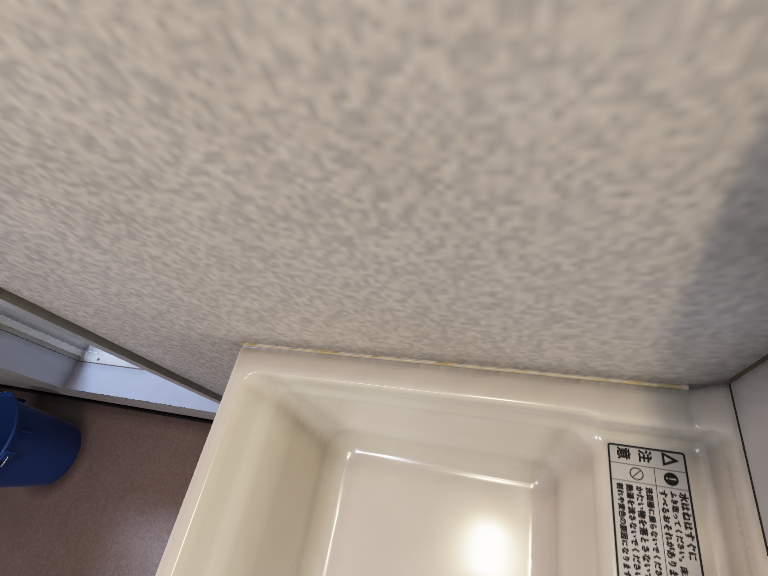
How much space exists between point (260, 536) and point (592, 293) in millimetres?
406

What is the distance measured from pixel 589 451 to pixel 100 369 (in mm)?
1302

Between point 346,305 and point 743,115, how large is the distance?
10.24 inches

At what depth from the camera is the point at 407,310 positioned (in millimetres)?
320

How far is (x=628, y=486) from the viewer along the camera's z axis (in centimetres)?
34.2

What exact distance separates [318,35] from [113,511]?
1598mm

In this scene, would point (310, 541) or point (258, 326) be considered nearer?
point (258, 326)

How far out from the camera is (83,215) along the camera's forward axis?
0.930 feet

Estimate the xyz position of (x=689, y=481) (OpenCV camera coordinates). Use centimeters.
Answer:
(25.5, 16.1, 33.4)

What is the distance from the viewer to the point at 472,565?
0.457 meters

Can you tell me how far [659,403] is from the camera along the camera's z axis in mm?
344

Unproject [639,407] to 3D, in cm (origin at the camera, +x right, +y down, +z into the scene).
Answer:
(22.1, 10.3, 34.7)

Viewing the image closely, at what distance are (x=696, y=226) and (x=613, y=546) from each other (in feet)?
0.914

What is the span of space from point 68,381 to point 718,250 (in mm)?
1499

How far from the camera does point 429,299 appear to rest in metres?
0.297

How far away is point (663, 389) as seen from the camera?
1.146ft

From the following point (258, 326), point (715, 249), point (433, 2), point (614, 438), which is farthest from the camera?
point (258, 326)

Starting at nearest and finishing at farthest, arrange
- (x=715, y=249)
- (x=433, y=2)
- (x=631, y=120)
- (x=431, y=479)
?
(x=433, y=2)
(x=631, y=120)
(x=715, y=249)
(x=431, y=479)

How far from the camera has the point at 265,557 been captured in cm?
42.7

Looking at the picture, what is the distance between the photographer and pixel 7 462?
3.853ft

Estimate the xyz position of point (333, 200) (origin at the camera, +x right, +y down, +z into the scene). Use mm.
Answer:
(-27, -48, 218)

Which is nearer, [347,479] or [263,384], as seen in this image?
[263,384]
